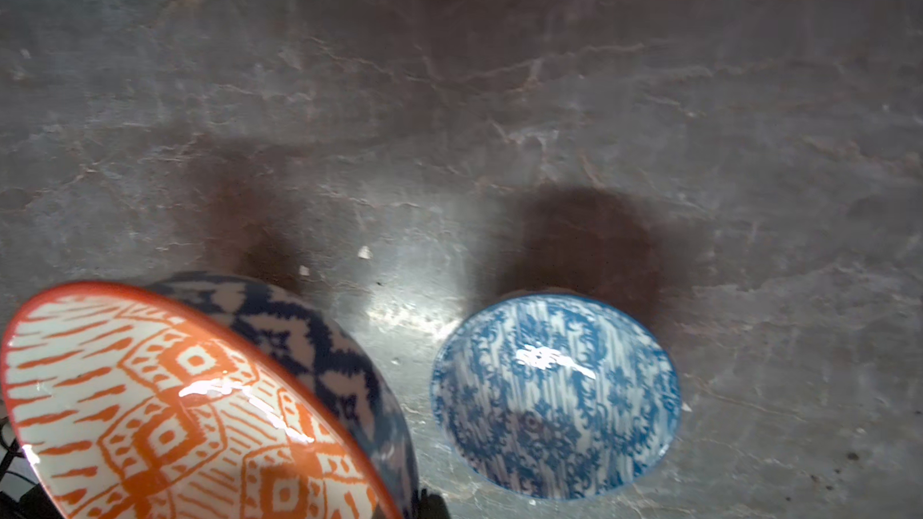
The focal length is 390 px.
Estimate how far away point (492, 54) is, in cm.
19.4
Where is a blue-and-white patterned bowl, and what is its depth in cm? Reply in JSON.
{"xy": [555, 382], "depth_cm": 23.9}
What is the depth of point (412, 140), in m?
0.218
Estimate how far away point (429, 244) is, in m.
0.238
